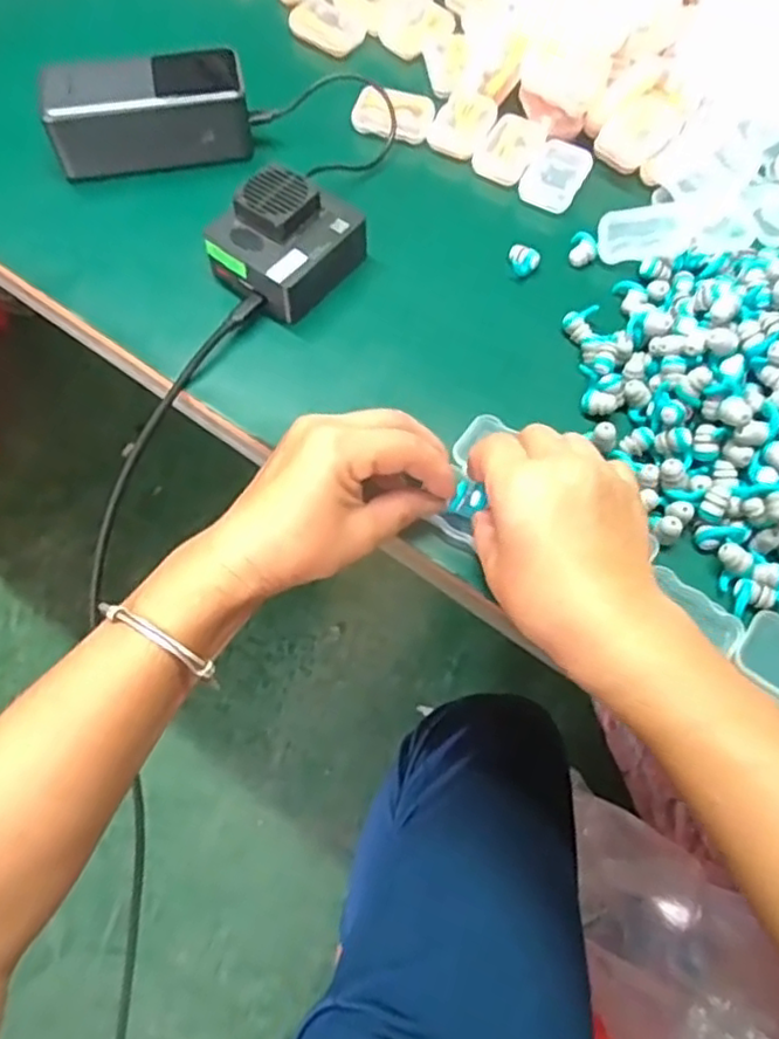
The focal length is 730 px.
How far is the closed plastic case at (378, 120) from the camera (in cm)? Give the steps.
Edge pixels: (353, 106), (432, 123)
True size ≈ 5.8 cm
Apparent size = sqrt((432 - 353)^2 + (123 - 106)^2) = 81 px
Distance from the camera = focal length * true size / apparent size = 730 * 5.8 / 81 = 52.3 cm
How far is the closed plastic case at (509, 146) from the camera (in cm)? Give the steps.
Edge pixels: (528, 119), (487, 181)
True size ≈ 5.3 cm
Apparent size = sqrt((528 - 487)^2 + (181 - 119)^2) = 74 px
Distance from the camera = focal length * true size / apparent size = 730 * 5.3 / 74 = 52.3 cm
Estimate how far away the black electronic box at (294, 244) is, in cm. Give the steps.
Edge pixels: (234, 194), (342, 281)
True size ≈ 8.6 cm
Apparent size = sqrt((342 - 234)^2 + (281 - 194)^2) = 139 px
Distance from the camera = focal length * true size / apparent size = 730 * 8.6 / 139 = 45.2 cm
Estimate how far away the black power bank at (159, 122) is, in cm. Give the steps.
Edge pixels: (44, 126), (246, 100)
True size ≈ 13.7 cm
Apparent size = sqrt((246 - 44)^2 + (126 - 100)^2) = 204 px
Distance from the camera = focal length * true size / apparent size = 730 * 13.7 / 204 = 49.0 cm
